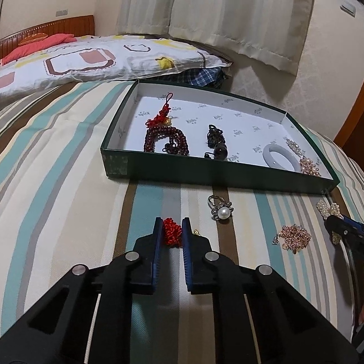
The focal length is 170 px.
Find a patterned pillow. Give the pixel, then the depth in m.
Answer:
(74, 64), 0.391 m

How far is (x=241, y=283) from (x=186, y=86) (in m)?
0.316

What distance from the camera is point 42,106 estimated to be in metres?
0.233

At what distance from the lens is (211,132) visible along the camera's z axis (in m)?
0.227

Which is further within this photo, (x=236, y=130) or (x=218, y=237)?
(x=236, y=130)

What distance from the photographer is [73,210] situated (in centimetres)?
12.6

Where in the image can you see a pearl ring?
(222,211)

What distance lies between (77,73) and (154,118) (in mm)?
396

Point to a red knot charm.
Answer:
[172, 235]

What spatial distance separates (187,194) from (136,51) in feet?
2.323

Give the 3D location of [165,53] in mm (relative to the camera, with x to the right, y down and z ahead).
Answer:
(-63, -568, 610)

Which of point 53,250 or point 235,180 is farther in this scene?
point 235,180

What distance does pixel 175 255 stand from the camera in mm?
123

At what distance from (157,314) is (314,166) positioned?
0.293 meters

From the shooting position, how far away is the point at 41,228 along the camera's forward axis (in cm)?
10.6

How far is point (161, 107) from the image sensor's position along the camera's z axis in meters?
0.270

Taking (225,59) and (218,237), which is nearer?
(218,237)

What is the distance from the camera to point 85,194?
0.140 meters

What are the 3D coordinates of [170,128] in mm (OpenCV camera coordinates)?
(-14, -68, 213)

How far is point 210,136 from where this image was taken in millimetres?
221
